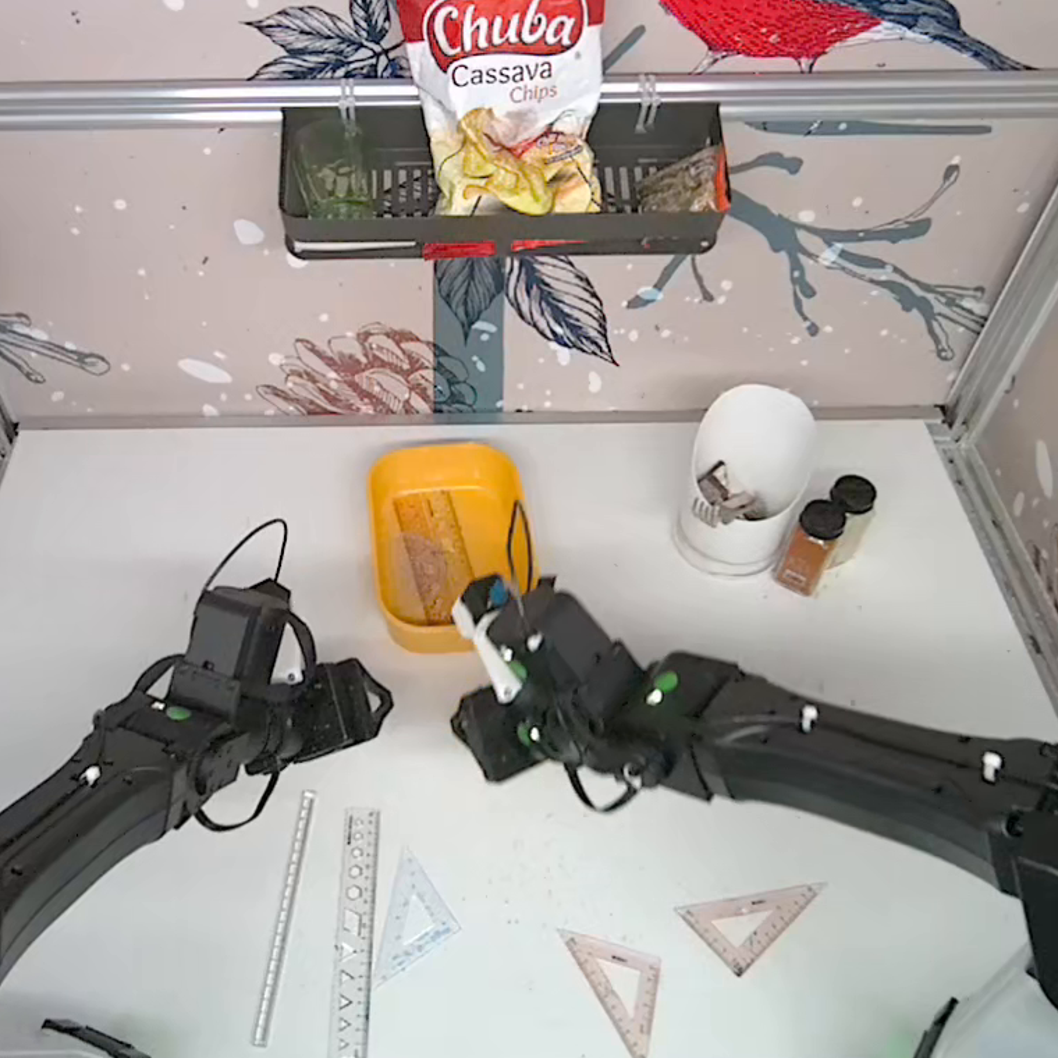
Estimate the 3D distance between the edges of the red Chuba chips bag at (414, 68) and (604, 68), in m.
0.160
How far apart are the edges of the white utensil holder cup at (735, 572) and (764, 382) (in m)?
0.199
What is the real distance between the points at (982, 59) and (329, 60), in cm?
61.7
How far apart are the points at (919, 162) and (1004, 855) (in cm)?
82.1
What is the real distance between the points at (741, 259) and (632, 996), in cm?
75.7
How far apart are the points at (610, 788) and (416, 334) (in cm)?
56.7
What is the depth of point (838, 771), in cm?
53.1
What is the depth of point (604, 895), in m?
0.864
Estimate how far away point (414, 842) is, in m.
0.897
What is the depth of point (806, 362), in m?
1.241
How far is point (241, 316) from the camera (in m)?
1.177
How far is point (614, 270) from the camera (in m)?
1.148
